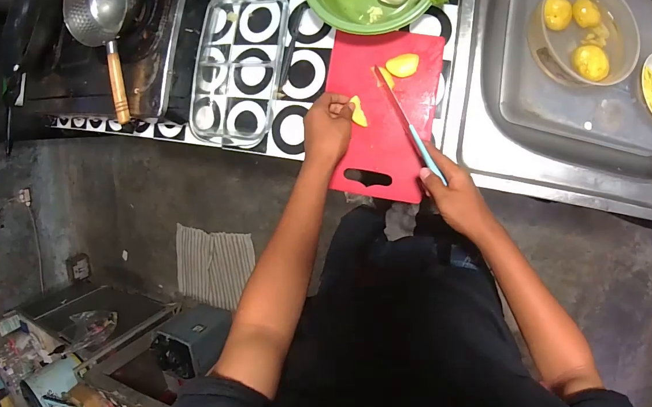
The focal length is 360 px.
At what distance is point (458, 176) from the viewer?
1.428ft

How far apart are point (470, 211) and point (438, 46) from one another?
0.278 meters

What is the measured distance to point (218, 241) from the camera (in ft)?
5.610

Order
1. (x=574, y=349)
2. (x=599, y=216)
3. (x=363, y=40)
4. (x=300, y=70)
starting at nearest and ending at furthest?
1. (x=574, y=349)
2. (x=363, y=40)
3. (x=300, y=70)
4. (x=599, y=216)

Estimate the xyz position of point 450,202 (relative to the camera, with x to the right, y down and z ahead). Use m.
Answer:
(0.155, 0.000, 0.426)

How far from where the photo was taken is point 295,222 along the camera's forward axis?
1.451 feet

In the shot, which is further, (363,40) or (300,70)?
(300,70)

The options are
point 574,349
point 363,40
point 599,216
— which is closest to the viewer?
point 574,349

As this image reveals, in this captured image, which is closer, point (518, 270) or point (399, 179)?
point (518, 270)

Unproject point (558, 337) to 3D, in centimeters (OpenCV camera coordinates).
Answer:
(26.9, 16.3, 33.3)

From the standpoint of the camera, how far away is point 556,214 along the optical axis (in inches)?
47.93

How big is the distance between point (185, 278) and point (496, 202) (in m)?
1.612

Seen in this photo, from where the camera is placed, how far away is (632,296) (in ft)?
3.705

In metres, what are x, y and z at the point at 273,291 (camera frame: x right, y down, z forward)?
(-0.060, 0.097, 0.383)

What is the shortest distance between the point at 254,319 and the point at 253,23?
0.510 m

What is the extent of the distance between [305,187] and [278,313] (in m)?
0.169

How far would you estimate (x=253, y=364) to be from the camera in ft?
1.022

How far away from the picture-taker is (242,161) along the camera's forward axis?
1.562 meters

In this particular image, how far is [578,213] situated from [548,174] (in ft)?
3.186

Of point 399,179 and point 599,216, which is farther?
point 599,216

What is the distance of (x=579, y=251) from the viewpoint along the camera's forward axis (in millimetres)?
1210

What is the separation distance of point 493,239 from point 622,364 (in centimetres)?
169.2

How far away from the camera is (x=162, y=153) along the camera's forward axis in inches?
65.49
